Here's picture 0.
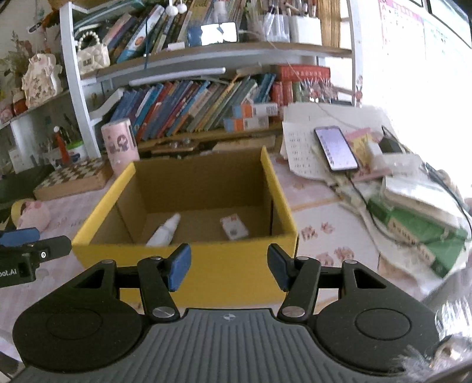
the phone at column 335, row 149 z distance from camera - 47 cm
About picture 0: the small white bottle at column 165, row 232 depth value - 33 cm
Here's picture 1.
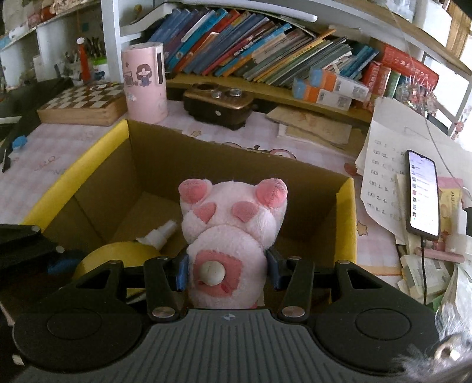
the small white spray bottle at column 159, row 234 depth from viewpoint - 23 cm
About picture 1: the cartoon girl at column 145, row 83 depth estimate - 34 cm
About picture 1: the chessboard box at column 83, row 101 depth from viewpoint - 40 cm
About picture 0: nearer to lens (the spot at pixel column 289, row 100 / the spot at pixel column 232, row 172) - the spot at pixel column 232, row 172
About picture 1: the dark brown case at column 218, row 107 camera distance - 39 cm
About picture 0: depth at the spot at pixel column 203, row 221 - 39 cm
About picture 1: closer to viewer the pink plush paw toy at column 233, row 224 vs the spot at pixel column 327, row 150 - the pink plush paw toy at column 233, row 224
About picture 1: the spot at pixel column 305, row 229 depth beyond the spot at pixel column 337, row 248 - 9 cm
